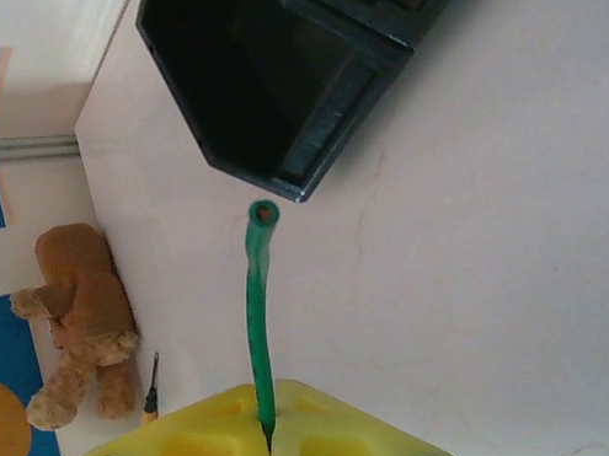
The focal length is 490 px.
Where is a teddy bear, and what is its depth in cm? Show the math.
Location: (76, 321)
Opposite edges: (61, 225), (85, 394)
Size in the image = sqrt((85 - 61)^2 + (394 - 225)^2) = 171 px
Physical size: about 25.5 cm
Distance = focal length * physical size / size in the image = 490 * 25.5 / 171 = 73.1 cm
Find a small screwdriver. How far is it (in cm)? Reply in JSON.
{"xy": [153, 402], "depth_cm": 70.3}
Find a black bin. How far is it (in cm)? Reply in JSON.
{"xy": [290, 49], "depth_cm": 33.6}
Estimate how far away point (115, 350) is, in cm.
69.0
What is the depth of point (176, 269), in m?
0.570
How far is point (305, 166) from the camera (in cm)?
29.6
